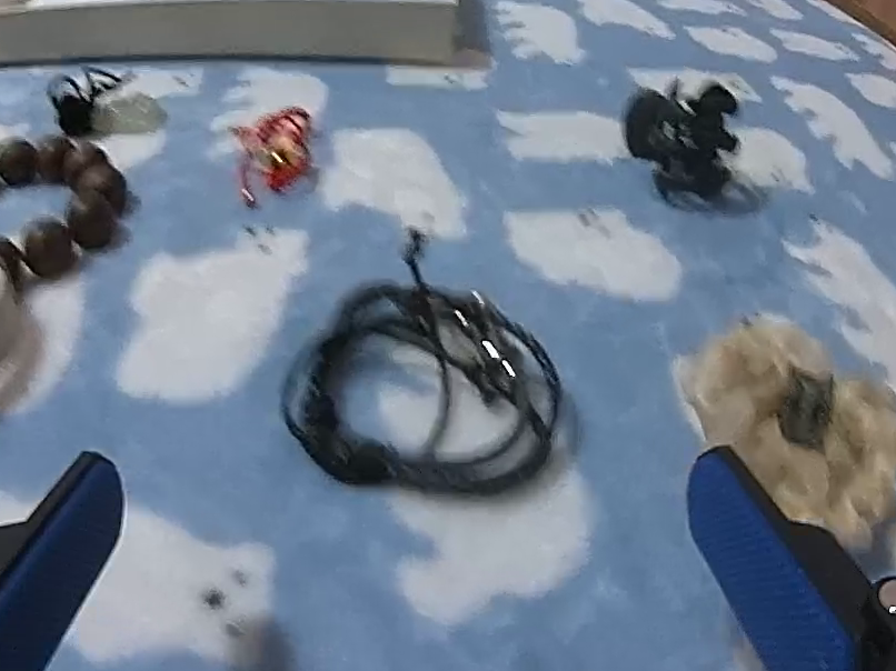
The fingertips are 1.3 inches off the bed.
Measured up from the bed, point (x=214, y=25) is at 0.7 inches.
